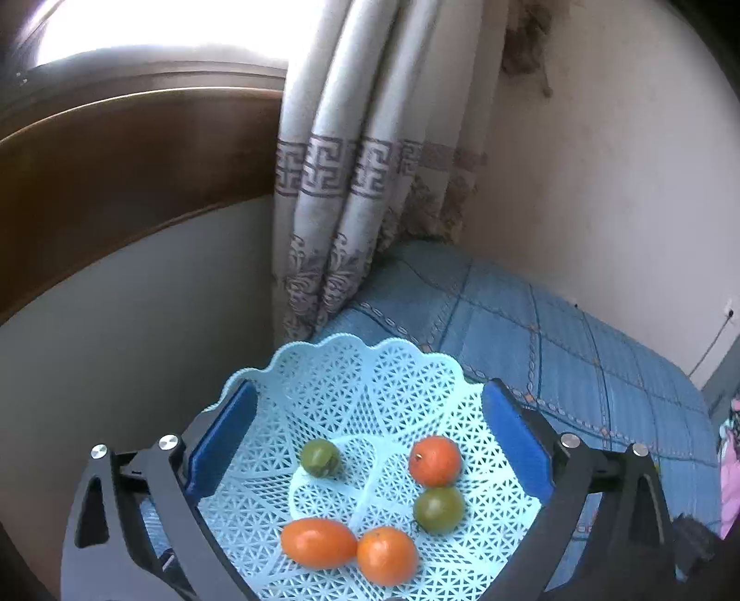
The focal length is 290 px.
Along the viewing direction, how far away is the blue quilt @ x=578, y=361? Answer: 32.4 centimetres
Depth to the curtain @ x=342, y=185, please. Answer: 21.8 centimetres
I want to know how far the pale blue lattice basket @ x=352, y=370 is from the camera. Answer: 21.5 centimetres
